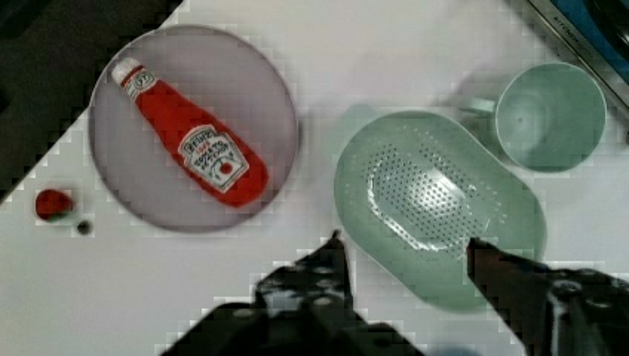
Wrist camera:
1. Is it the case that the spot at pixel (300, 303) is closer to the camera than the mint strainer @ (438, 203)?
yes
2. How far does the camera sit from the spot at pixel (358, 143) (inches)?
21.1 in
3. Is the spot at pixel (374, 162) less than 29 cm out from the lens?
no
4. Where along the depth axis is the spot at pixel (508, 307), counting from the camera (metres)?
0.152 m
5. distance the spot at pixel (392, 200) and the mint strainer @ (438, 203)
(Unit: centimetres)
5.6 cm
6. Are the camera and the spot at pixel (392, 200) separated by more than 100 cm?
no
